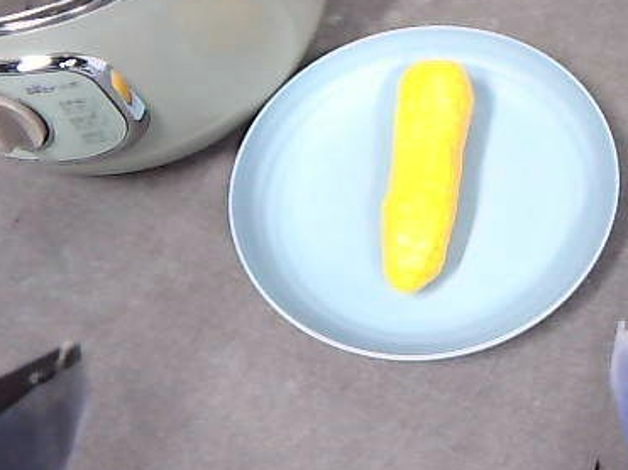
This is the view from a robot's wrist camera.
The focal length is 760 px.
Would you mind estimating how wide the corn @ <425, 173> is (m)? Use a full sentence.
A gripper closing on the corn @ <425, 173> needs an opening of about 0.036 m.
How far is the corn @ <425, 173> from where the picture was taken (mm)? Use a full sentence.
Along the camera's viewing axis, the corn @ <425, 173> is 375 mm out.
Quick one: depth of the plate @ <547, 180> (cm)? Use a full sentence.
The distance between the lens and the plate @ <547, 180> is 39.7 cm.
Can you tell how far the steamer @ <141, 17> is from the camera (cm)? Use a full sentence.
The camera sees the steamer @ <141, 17> at a depth of 34.8 cm.
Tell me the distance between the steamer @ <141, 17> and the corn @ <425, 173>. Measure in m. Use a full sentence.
Taking depth into account, the steamer @ <141, 17> and the corn @ <425, 173> are 0.151 m apart.
